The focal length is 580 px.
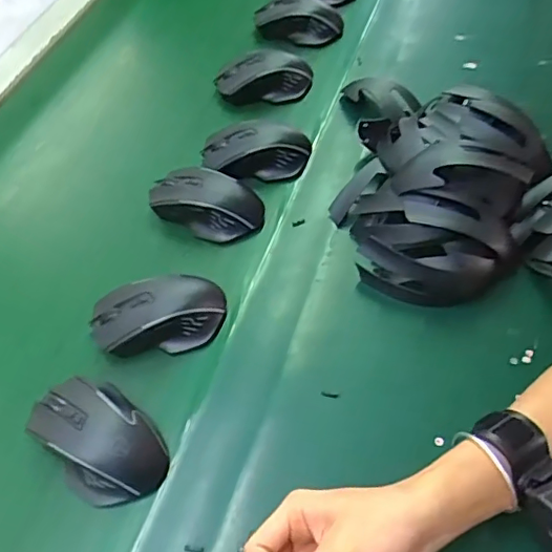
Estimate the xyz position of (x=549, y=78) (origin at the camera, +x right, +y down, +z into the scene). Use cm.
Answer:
(36.2, -26.2, 77.5)

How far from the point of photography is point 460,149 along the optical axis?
53.0cm

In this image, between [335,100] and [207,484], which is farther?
[335,100]

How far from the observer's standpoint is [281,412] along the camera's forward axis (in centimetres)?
46.2

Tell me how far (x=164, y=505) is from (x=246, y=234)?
27.3 cm

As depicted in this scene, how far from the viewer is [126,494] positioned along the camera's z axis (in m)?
0.433

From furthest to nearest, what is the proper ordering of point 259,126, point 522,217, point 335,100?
point 335,100 > point 259,126 > point 522,217

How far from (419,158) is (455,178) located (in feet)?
0.125

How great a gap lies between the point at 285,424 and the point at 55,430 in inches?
6.90

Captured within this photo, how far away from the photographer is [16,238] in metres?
0.736

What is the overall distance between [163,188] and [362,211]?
202 millimetres

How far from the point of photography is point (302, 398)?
46.9 cm

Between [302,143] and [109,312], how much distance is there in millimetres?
283

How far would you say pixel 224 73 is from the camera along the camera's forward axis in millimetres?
721

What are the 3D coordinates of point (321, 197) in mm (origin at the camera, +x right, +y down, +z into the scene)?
(48, -81, 611)

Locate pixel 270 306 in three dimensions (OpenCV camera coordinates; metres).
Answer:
(-0.005, 0.029, 0.539)

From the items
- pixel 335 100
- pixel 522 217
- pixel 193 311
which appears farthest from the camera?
pixel 335 100

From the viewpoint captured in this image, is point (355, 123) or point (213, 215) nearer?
point (213, 215)

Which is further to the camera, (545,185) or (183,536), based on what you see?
(545,185)

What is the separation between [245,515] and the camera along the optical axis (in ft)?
1.400

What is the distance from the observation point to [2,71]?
79.4cm

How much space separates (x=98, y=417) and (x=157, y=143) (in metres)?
0.364

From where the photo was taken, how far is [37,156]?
0.699 metres
